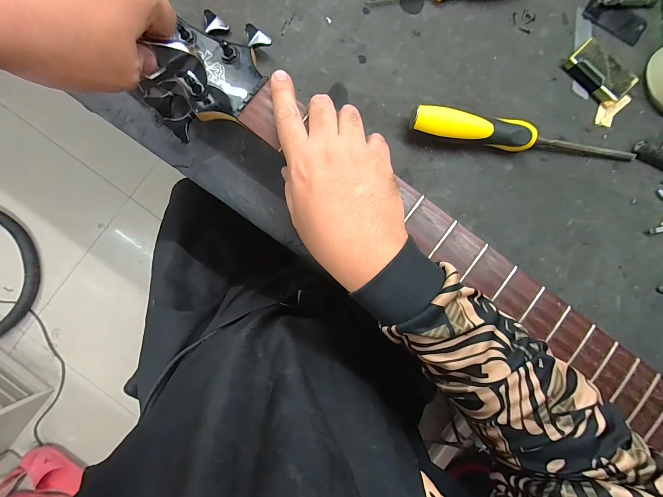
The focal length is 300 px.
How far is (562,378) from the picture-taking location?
23.0 centimetres

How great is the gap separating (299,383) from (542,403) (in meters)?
0.185

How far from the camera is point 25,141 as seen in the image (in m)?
1.109

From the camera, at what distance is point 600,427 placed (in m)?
0.219

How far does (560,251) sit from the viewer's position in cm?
32.0

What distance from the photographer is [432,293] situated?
8.63 inches

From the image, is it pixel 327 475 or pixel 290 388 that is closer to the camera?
pixel 327 475

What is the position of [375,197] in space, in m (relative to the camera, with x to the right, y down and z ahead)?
(0.035, -0.040, 0.233)

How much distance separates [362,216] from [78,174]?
1328 mm

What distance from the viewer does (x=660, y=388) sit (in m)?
0.272

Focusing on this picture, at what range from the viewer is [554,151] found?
322mm

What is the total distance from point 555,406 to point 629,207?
25.3cm

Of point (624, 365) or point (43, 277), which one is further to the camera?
point (43, 277)

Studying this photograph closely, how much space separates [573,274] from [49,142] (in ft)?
5.211

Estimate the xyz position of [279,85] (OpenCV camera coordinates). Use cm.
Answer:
(-4.6, -14.3, 26.0)

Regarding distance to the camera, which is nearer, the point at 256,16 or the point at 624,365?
the point at 624,365

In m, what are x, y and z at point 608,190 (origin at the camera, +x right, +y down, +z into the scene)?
(0.308, -0.065, 0.328)

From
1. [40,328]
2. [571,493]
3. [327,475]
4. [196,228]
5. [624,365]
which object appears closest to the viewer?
[327,475]

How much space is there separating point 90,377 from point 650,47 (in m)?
1.619

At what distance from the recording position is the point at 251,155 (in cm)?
32.5

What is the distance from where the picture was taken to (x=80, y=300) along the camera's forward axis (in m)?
1.076

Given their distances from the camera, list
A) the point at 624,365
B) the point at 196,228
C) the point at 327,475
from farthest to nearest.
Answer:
the point at 196,228 > the point at 624,365 > the point at 327,475

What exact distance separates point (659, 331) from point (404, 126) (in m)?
0.352
